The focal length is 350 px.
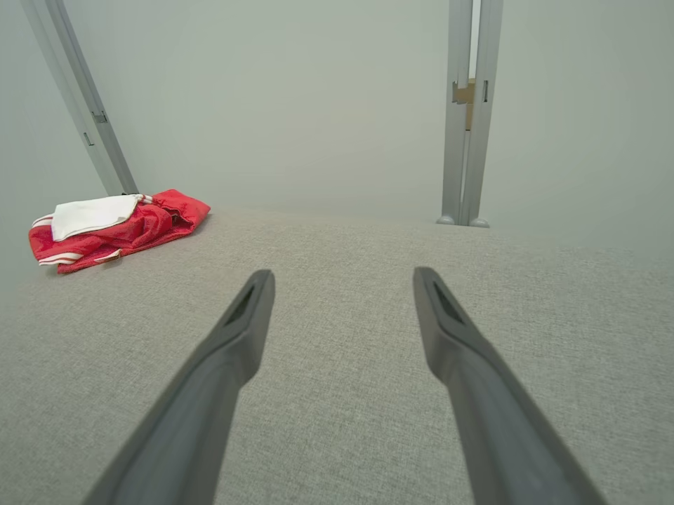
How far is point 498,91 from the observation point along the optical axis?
596 millimetres

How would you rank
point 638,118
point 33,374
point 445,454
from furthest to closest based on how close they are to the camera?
point 638,118 > point 33,374 > point 445,454

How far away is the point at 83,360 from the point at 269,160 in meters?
0.647

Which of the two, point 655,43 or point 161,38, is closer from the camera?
point 655,43

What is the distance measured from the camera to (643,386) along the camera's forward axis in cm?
21.8

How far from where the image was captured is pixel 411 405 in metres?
0.227

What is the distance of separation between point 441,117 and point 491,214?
222mm

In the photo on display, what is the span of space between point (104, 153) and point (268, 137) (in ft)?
1.724

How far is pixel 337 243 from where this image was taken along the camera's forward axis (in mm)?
423

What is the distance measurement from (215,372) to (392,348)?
210 millimetres

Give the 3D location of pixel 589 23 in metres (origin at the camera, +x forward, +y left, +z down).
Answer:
(0.502, -0.376, -0.342)

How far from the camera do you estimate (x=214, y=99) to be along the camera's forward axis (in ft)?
2.713

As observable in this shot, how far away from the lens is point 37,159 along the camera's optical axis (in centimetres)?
80.9

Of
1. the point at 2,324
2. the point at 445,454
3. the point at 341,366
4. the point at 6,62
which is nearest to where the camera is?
the point at 445,454

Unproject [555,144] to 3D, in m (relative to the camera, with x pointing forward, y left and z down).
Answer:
(0.602, -0.381, -0.188)

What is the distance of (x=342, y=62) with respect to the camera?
0.670 meters

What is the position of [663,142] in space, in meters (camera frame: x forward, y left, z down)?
(0.537, -0.517, -0.174)

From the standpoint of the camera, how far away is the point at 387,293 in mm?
324

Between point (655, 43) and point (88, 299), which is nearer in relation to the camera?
point (88, 299)

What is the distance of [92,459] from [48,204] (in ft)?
2.871

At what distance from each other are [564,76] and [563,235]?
288mm

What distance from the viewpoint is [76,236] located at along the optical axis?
46.7 centimetres

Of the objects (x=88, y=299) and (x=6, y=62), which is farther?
(x=6, y=62)
